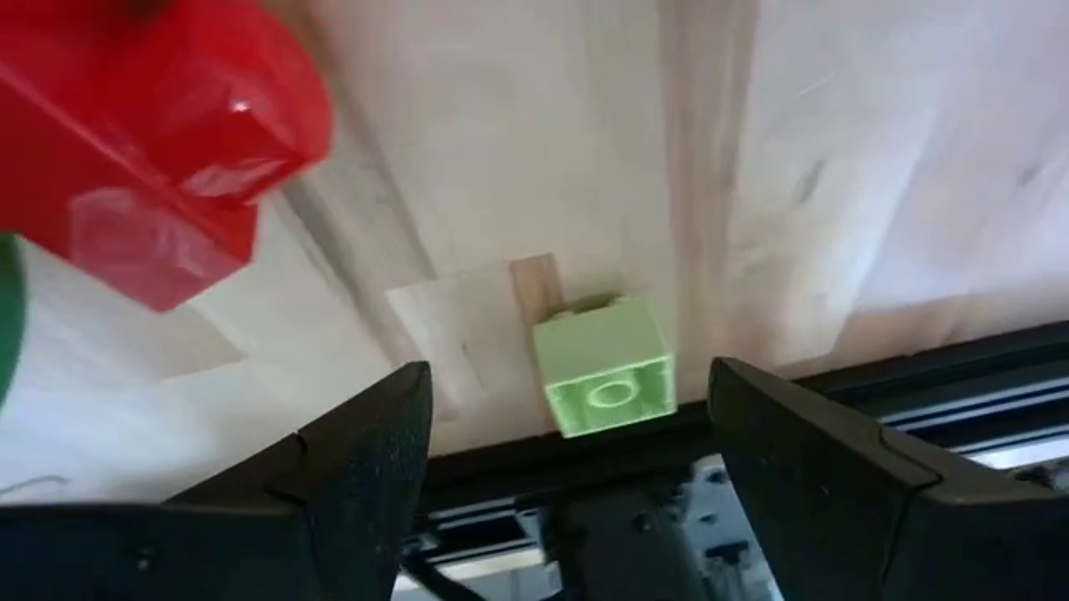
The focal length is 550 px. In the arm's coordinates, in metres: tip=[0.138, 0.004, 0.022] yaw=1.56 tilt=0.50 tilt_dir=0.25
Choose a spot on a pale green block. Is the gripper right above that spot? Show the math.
Pale green block: at (605, 368)
Going straight down, the gripper lands at: (552, 259)
Offset right in the image ~ 0.009 m
Offset up in the image ~ -0.017 m
Image right, in the arm's axes = (cos(yaw), sin(yaw)) = (cos(1.56), sin(1.56)) = (0.011, 1.000)
Image up, in the arm's axes = (-sin(yaw), cos(yaw)) = (-1.000, 0.011)
Move = offset right * image right + offset up * image up = 0.009 * (0.011, 1.000) + (-0.017) * (-1.000, 0.011) = (0.017, 0.009) m
New position = tip + move = (0.138, 0.004) + (0.017, 0.009) = (0.155, 0.013) m
Distance to move = sqrt(0.017**2 + 0.009**2) = 0.019 m
Lined up (within 0.02 m)? 0.019 < 0.02, so yes
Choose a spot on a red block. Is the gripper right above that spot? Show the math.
Red block: at (159, 124)
Going straight down, the gripper lands at: (552, 259)
Offset right in the image ~ -0.057 m
Offset up in the image ~ 0.058 m
Image right, in the arm's axes = (cos(yaw), sin(yaw)) = (cos(1.56), sin(1.56)) = (0.011, 1.000)
Image up, in the arm's axes = (-sin(yaw), cos(yaw)) = (-1.000, 0.011)
Move = offset right * image right + offset up * image up = -0.057 * (0.011, 1.000) + 0.058 * (-1.000, 0.011) = (-0.059, -0.056) m
New position = tip + move = (0.138, 0.004) + (-0.059, -0.056) = (0.079, -0.052) m
Distance to move = sqrt((-0.059)**2 + (-0.056)**2) = 0.081 m
Lined up (within 0.02 m)? 0.081 >= 0.02, so no
